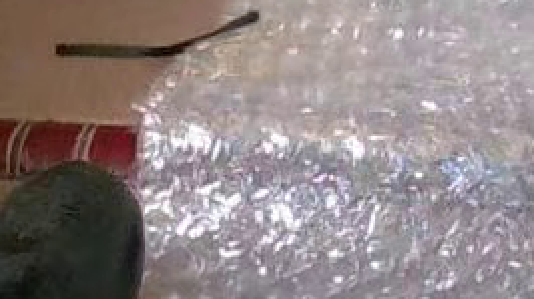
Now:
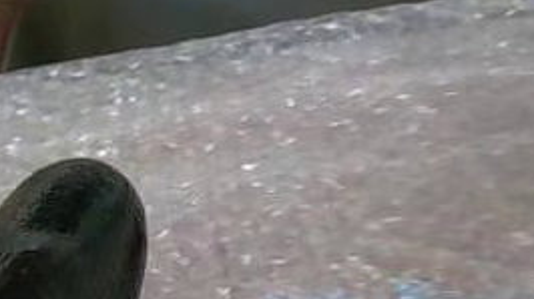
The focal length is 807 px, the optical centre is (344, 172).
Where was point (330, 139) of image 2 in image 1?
out of view
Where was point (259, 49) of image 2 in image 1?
out of view
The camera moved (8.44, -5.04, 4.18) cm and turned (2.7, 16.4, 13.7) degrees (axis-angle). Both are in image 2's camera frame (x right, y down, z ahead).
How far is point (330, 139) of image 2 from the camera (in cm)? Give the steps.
In image 1: out of view, so can't triangulate
Estimated depth: about 24.6 cm
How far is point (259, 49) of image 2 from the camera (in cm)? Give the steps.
In image 1: out of view, so can't triangulate
Estimated depth: about 31.0 cm
